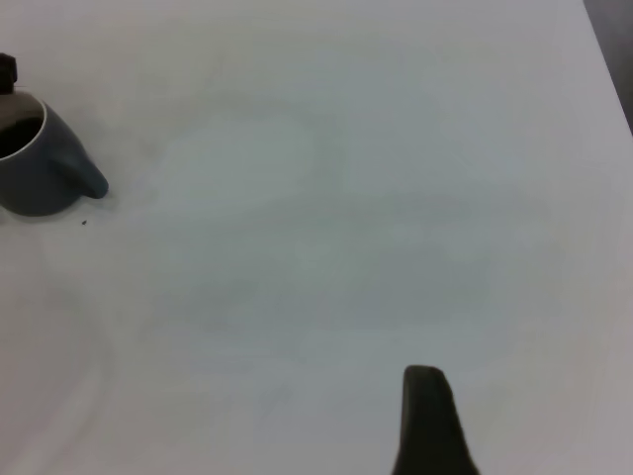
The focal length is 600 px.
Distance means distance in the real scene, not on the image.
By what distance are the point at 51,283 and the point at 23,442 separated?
0.446 ft

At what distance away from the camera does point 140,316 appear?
1.687ft

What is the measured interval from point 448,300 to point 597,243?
0.461 ft

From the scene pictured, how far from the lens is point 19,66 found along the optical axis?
0.668 meters

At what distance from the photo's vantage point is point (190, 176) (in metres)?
0.583

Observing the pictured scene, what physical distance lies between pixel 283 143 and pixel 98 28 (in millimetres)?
277

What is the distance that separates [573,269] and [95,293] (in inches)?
16.13

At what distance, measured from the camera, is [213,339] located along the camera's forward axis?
19.68 inches

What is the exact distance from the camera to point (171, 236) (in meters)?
0.551

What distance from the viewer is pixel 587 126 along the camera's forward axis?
0.583m

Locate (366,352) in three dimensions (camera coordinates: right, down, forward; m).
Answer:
(0.045, 0.089, 0.486)

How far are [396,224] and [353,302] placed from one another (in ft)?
0.283

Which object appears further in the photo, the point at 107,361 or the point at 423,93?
the point at 423,93

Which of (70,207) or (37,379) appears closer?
(37,379)

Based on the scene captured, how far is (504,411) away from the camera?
45.8 centimetres

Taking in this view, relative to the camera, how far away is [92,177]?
55.1 centimetres

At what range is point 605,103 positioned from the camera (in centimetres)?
59.5

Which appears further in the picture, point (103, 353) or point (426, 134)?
point (426, 134)

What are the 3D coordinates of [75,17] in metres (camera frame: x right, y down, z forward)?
(-0.272, -0.261, 0.702)

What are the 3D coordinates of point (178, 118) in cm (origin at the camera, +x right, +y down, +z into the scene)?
(-13.6, -12.8, 61.9)

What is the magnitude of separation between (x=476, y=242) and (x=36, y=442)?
393mm
